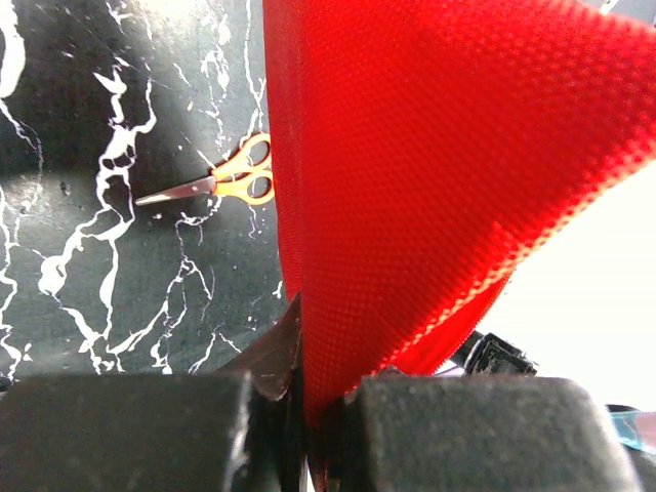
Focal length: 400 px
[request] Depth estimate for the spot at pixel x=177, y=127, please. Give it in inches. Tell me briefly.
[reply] It's 8.1 inches away.
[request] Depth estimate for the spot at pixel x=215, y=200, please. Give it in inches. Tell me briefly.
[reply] It's 9.5 inches away.
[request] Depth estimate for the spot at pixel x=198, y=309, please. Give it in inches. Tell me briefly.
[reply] It's 10.5 inches away.
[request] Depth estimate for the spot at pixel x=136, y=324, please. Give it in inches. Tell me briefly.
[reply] It's 9.4 inches away.
